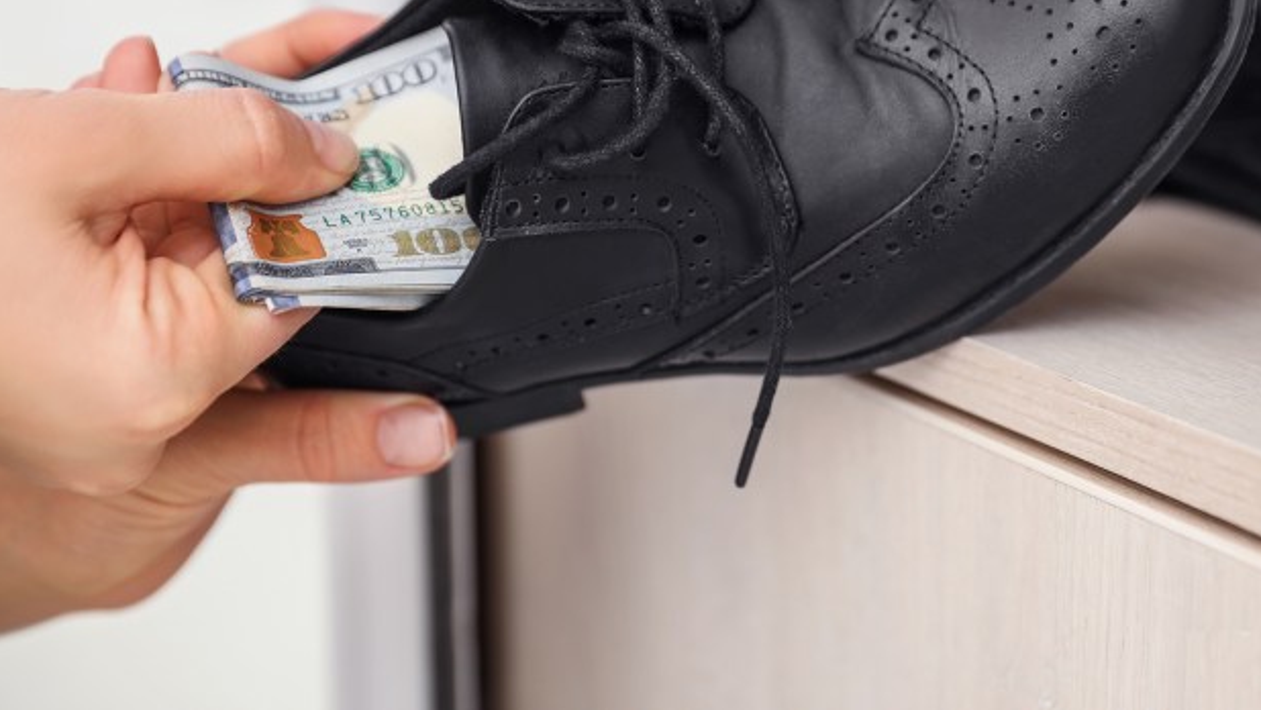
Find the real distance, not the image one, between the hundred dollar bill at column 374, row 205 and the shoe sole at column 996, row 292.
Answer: approx 15.2 centimetres
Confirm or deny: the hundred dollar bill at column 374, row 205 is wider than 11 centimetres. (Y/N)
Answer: N
